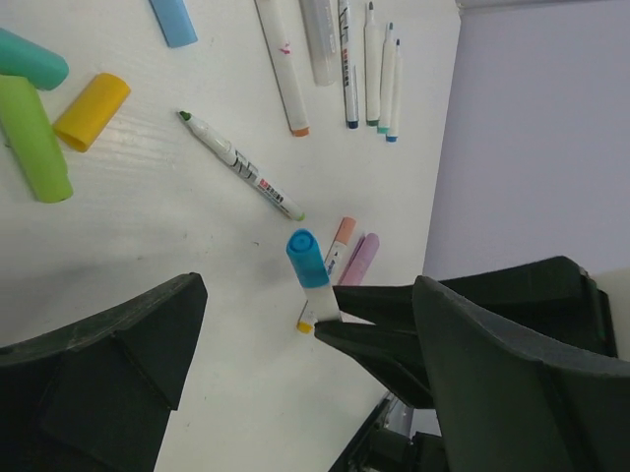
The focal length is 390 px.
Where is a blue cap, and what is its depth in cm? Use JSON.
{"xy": [302, 248], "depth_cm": 14.6}
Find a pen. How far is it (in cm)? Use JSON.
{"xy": [202, 130], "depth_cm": 19.5}
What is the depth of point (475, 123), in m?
0.781
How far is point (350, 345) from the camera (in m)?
0.200
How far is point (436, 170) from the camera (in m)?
0.761
